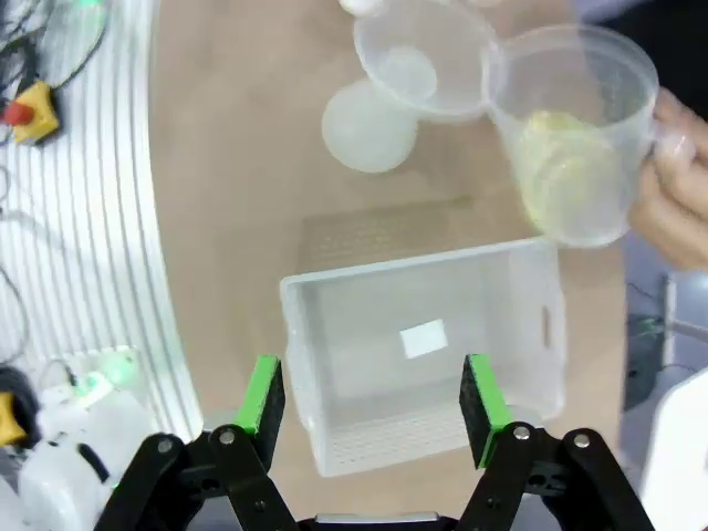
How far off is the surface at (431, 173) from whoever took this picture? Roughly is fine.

0.45m

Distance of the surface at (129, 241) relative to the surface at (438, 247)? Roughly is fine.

0.44m

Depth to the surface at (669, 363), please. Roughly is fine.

1.56m

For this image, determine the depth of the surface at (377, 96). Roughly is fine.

0.43m

